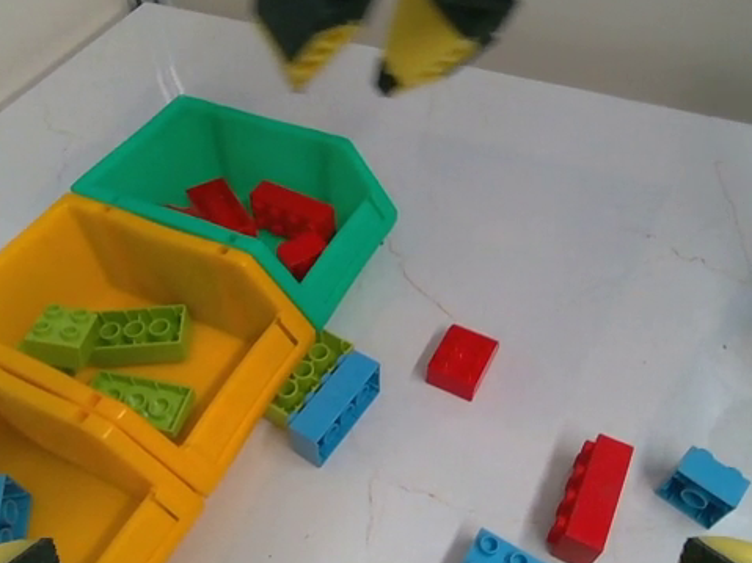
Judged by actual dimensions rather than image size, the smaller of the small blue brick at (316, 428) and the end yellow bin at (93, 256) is the small blue brick.
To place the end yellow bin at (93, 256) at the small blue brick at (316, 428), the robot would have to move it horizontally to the right in the image.
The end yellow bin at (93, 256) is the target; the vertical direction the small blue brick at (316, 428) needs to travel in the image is up.
